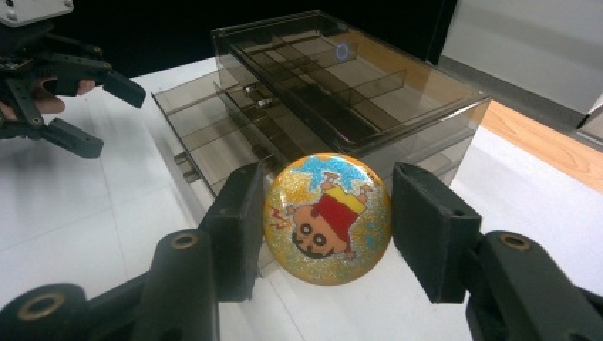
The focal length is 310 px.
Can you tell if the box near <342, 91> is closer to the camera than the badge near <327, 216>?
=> No
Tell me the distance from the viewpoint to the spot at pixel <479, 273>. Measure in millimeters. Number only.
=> 66
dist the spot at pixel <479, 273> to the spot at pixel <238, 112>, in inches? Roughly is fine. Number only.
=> 11
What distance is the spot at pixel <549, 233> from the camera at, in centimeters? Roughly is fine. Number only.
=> 25
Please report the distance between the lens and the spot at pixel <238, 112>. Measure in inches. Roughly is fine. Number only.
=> 12
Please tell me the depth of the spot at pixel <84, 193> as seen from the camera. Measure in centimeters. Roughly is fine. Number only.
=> 30
